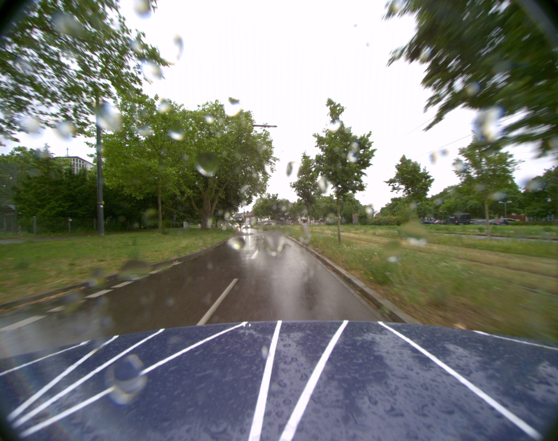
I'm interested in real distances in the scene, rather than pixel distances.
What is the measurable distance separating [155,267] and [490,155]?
9.58 m

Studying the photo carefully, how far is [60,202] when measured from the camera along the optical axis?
16.6 m

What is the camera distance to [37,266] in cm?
638

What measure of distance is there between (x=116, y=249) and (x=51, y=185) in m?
13.3

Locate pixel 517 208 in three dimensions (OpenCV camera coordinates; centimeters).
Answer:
(4917, -285, 4063)

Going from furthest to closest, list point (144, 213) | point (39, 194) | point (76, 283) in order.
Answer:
point (144, 213), point (39, 194), point (76, 283)

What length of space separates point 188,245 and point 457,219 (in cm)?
4267

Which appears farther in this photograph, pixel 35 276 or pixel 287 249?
pixel 287 249

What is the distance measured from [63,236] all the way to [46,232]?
4.10 ft

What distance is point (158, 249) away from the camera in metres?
11.0

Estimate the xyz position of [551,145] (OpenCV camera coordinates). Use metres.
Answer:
(2.71, -0.78, 1.96)

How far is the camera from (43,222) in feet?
49.7

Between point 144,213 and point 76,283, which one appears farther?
point 144,213

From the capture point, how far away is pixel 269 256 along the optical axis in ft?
31.8

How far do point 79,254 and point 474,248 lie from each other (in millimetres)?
18761

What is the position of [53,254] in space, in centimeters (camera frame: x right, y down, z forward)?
(-926, 129, 801)

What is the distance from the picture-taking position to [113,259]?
807 centimetres

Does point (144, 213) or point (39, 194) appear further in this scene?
point (144, 213)

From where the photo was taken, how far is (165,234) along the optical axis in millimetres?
17167

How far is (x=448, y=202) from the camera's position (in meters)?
64.2

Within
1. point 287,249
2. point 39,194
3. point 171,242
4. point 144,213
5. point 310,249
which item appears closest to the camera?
point 310,249

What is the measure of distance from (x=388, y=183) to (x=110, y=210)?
93.8 feet

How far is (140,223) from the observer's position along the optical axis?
2898 centimetres
